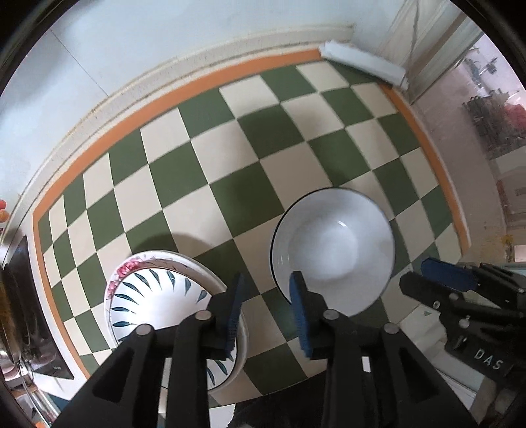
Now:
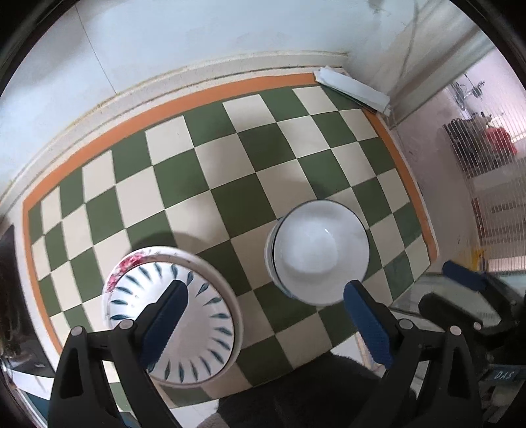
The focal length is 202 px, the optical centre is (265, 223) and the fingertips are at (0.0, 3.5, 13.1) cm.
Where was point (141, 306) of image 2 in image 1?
[143, 313]
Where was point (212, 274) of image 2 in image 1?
[210, 280]
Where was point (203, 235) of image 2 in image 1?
[203, 236]
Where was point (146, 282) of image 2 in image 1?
[145, 289]
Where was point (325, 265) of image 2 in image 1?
[342, 265]
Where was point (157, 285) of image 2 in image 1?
[157, 292]
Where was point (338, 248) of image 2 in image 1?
[358, 244]
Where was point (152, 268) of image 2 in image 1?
[149, 275]
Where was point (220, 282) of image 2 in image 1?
[218, 288]
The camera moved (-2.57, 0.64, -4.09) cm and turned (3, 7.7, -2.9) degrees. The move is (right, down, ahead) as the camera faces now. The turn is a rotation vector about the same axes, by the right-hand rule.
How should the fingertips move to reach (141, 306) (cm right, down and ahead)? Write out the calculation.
In image 1: (143, 313)
Lens distortion: too large to triangulate
Depth ≈ 23.3 cm
Right of the camera ≈ -17.8 cm
Down from the camera ≈ 11.9 cm
Offset = (right, down, depth) - fingertips = (-17.8, 11.9, 23.3) - (0.0, 3.5, 13.1) = (-17.8, 8.4, 10.2) cm
If I closed now, would that point be between the fingertips? no
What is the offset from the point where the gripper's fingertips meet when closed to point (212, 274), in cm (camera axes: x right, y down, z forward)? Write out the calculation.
In image 1: (210, 280)
Lens distortion: small
Without the rotation = (210, 280) rotated by (-3, -7.7, 2.9) degrees = (175, 291)
Parallax in x = 175 - 212 = -37 px
Pixels from centre = 175 - 265 = -90 px
Depth = (focal length · move right - pixels from centre · move ahead) / parallax = (202 · (-2.57) - (-90) · (-4.09)) / (-37) = (-519.14 - 368.1) / (-37) = -887.24 / (-37) = 24.0 cm
Right of the camera ≈ -6.6 cm
Down from the camera ≈ 6.3 cm
Offset = (right, down, depth) - fingertips = (-6.6, 6.3, 24.0) - (0.0, 3.5, 13.1) = (-6.6, 2.8, 10.9) cm
If I closed now, would that point be between the fingertips? no
